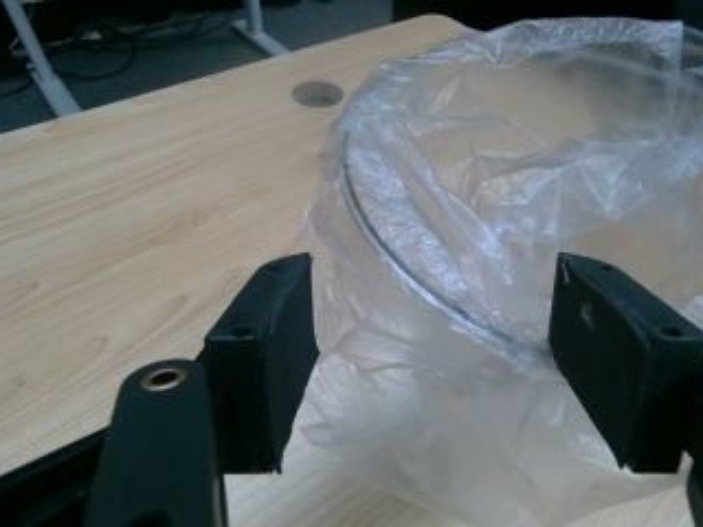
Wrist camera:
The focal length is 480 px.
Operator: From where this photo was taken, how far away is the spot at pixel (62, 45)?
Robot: 182.0 cm
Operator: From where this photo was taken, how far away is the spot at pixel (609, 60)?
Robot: 19.5 cm
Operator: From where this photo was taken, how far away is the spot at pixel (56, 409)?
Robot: 25.6 cm
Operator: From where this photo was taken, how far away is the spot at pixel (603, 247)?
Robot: 17.3 cm
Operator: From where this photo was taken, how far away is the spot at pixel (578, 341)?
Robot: 8.8 cm
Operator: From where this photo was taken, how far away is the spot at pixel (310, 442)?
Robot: 24.5 cm
